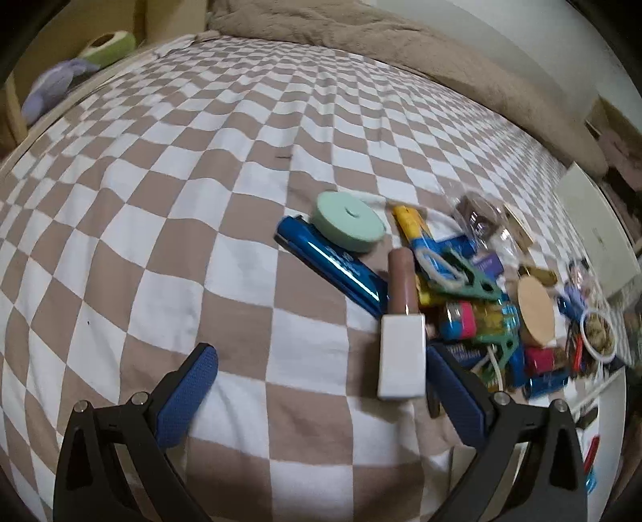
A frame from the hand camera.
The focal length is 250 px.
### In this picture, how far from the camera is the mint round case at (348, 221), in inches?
5.0

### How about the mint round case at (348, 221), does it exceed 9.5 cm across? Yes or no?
no

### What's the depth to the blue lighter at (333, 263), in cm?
11.8

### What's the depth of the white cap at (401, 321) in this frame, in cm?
9.9

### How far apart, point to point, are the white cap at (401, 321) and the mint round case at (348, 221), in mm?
59

